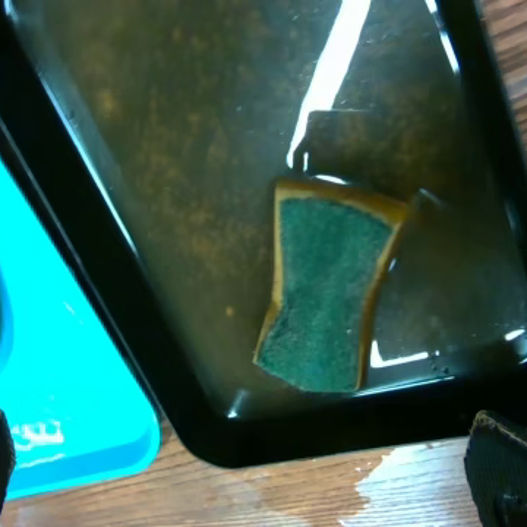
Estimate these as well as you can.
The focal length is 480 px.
**Question:** if the hand moves 32 cm straight ahead, does it still fall short of the black tray seen at (212,147)
A) No
B) Yes
**Answer:** A

**Question:** The black tray seen at (212,147) is the target. How far do I shift sideways and vertically to align?
A) 1 cm left; 3 cm down
B) 1 cm left; 3 cm up
**Answer:** B

